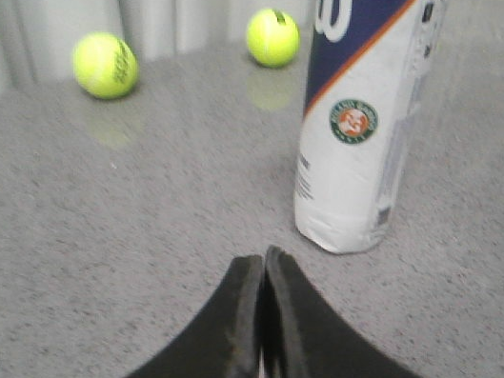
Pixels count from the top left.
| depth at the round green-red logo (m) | 0.27 |
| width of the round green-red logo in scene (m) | 0.03 |
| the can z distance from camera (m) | 0.23 |
